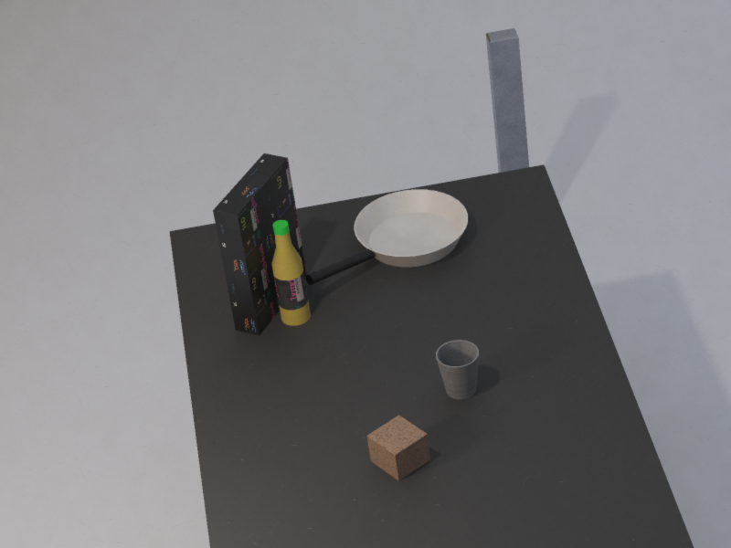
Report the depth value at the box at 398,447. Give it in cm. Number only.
394

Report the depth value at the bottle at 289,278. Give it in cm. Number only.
430

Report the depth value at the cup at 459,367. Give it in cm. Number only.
407

